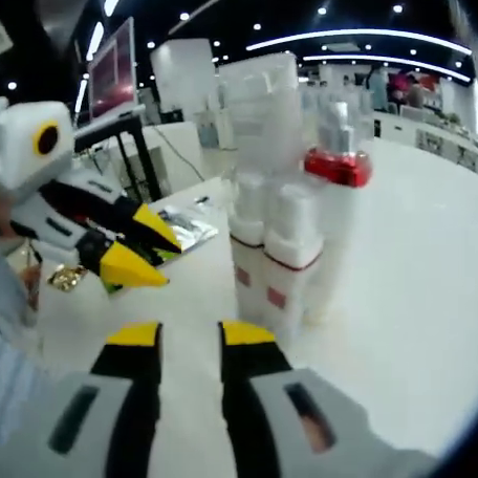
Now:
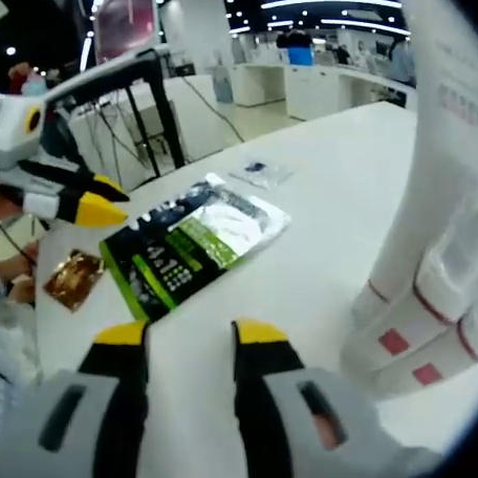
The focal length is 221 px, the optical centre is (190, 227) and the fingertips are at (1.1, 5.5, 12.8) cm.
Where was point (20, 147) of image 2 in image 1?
[30, 177]
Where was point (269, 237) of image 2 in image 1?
[198, 242]
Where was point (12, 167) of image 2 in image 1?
[25, 199]
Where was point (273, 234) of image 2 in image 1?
[201, 240]
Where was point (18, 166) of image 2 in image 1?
[37, 194]
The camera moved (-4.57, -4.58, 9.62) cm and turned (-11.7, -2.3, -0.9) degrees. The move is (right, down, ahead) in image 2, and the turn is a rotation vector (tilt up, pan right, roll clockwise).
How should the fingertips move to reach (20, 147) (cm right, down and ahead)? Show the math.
Same point in image 1: (30, 177)
Lens distortion: too large to triangulate
Estimated depth ≈ 14.8 cm
Right of the camera ≈ -15.6 cm
Down from the camera ≈ -7.3 cm
From the fingertips = (right, down, depth) − fingertips = (-15.6, -7.3, 14.8) − (1.1, 5.5, 12.8) = (-16.7, -12.8, 2.0) cm
Is that point where the fingertips would close? no
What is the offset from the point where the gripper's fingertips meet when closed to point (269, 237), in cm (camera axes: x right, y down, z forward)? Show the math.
Same point in image 1: (198, 242)
Lens distortion: small
With the camera's turn undone = (198, 242) rotated by (11.7, 2.3, 0.9) degrees = (207, 197)
Shift in x = 207 − 269 = -62 px
Pixels from centre = 207 − 190 = 17 px
Depth = (focal length × move right − pixels from centre × move ahead) ÷ shift = (221 × (-4.57) − 17 × 9.62) ÷ (-62) = (-1009.97 − 163.54) ÷ (-62) = -1173.51 ÷ (-62) = 18.9 cm
Right of the camera ≈ 7.1 cm
Down from the camera ≈ 0.9 cm
From the fingertips = (right, down, depth) − fingertips = (7.1, 0.9, 18.9) − (1.1, 5.5, 12.8) = (6.0, -4.6, 6.1) cm
Is that point where the fingertips would close? no
